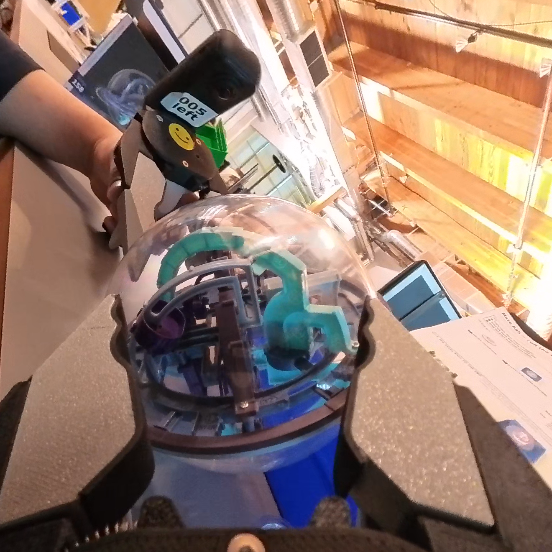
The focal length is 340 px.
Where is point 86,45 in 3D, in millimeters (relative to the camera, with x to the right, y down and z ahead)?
(-840, -973, 1559)

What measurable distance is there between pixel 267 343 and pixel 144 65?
0.635m

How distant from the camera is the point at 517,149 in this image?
136.08 inches

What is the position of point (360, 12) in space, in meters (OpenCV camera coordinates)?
(1.001, -3.224, 4.975)

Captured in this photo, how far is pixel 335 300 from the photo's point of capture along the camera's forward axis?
0.141 m

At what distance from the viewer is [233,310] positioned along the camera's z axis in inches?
5.12

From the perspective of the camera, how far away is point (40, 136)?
0.317 m

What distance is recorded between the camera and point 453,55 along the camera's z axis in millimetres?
4098

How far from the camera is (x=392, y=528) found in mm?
60

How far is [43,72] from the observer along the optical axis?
318 millimetres

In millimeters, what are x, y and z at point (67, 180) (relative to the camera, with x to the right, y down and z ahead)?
(-219, -93, 347)

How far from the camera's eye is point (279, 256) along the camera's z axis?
14.2 cm

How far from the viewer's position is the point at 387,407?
0.079 m
